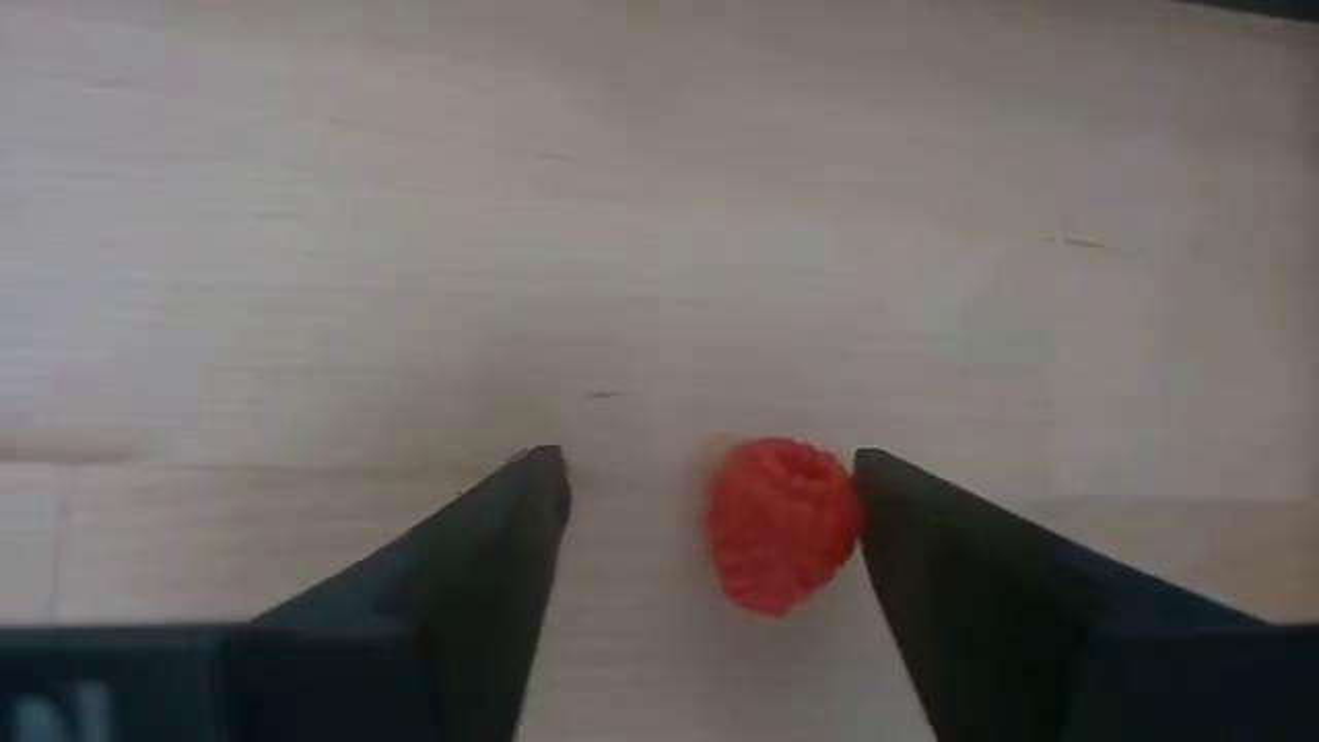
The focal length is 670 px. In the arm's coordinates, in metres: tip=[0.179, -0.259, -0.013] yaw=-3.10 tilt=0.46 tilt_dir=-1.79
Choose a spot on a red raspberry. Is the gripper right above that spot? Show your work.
Red raspberry: pixel (786, 508)
Where the gripper would land: (726, 487)
Gap right in the picture: about 0.008 m
Gap up in the picture: about -0.002 m
Picture right, in the arm's axes = (cos(yaw), sin(yaw)) = (cos(-3.10), sin(-3.10)) = (-0.999, -0.042)
Picture up, in the arm's axes = (-sin(yaw), cos(yaw)) = (0.042, -0.999)
Move = gap right * picture right + gap up * picture up = 0.008 * (-0.999, -0.042) + (-0.002) * (0.042, -0.999) = (-0.008, 0.002) m
Target = tip + move = (0.179, -0.259) + (-0.008, 0.002) = (0.171, -0.257) m
Distance to move = sqrt((-0.008)^2 + 0.002^2) = 0.008 m
Lined up (within 0.02 m)? 0.008 < 0.02, so yes
